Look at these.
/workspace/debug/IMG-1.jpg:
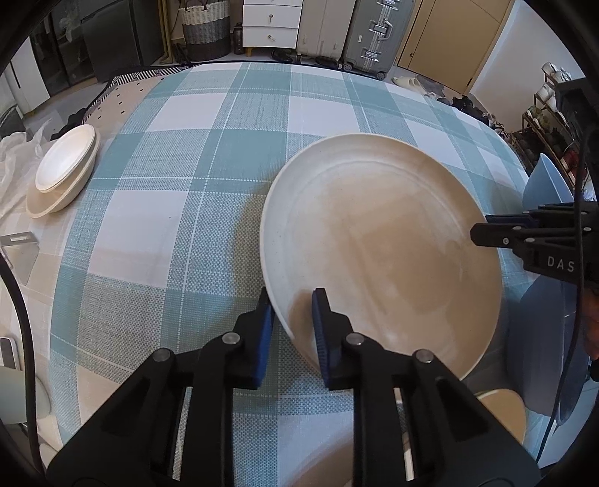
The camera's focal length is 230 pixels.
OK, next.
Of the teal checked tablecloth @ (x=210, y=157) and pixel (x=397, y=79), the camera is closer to the teal checked tablecloth @ (x=210, y=157).
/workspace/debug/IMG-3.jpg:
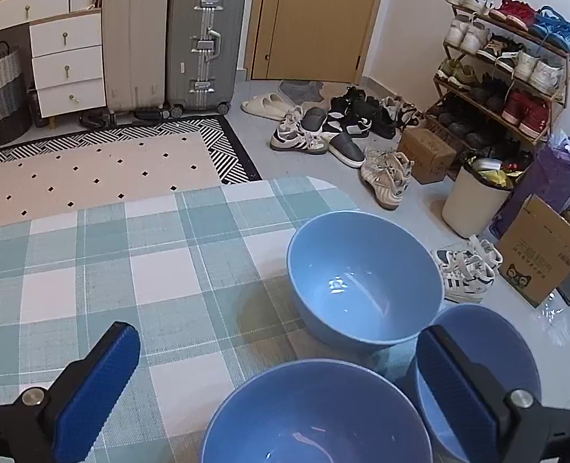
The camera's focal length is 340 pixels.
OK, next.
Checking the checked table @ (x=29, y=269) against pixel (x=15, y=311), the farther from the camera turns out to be the checked table @ (x=29, y=269).
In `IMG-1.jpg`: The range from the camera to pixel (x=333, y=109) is 26 cm.
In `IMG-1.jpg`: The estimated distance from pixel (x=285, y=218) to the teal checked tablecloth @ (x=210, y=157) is 10 cm.
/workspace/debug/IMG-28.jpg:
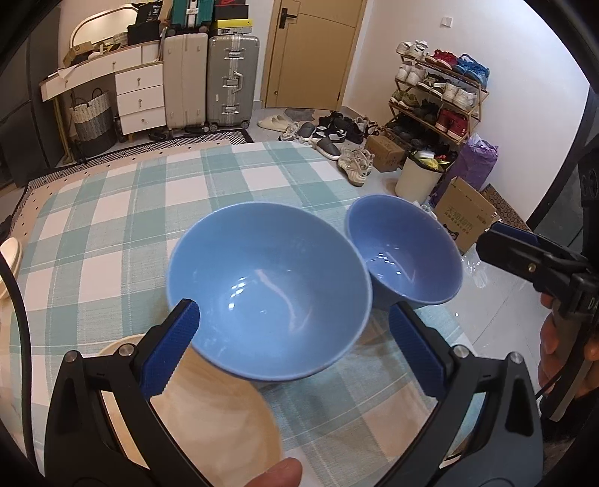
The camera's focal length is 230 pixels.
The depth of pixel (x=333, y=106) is 278 cm.
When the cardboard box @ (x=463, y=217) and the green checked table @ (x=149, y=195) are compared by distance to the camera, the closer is the green checked table.
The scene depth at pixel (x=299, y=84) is 238 cm.
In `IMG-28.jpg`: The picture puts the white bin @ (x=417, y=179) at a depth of 138 cm.
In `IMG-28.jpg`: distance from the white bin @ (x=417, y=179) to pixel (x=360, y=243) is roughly 131 cm
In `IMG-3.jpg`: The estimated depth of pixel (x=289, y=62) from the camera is 258 cm.
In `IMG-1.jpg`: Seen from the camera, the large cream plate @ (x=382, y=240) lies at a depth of 18 cm.
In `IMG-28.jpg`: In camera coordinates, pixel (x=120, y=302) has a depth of 26 cm.
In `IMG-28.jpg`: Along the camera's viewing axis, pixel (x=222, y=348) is 19 cm out.
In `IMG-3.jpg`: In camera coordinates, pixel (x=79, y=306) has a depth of 39 cm.
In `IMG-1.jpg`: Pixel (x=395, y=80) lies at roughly 152 cm from the camera.
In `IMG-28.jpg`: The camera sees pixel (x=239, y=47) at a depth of 136 cm.
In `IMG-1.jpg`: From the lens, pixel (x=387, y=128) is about 26 cm away.
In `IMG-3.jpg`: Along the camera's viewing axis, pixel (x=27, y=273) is 40 cm out.
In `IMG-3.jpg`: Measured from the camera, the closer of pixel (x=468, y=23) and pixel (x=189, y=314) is pixel (x=189, y=314).
